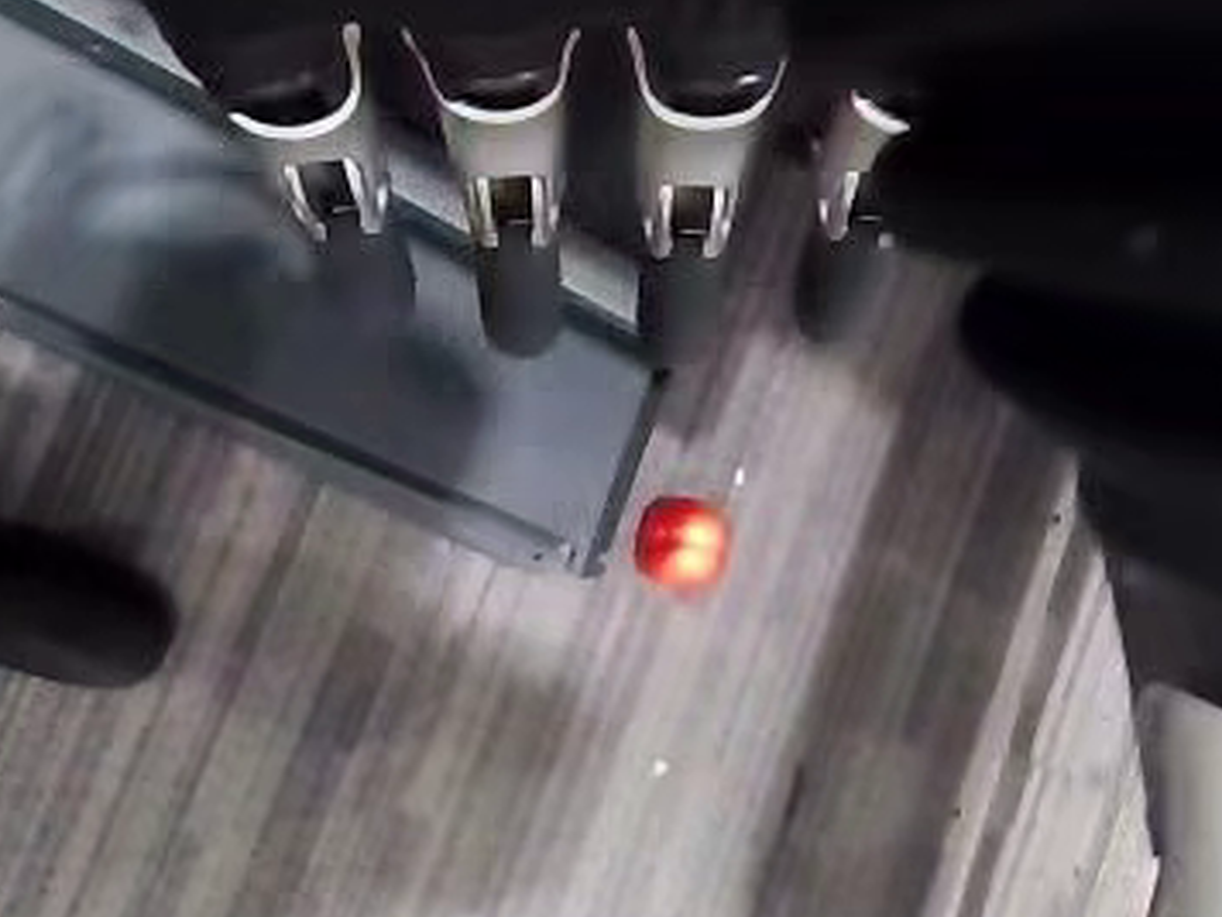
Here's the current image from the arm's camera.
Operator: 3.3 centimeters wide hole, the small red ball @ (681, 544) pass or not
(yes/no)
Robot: no
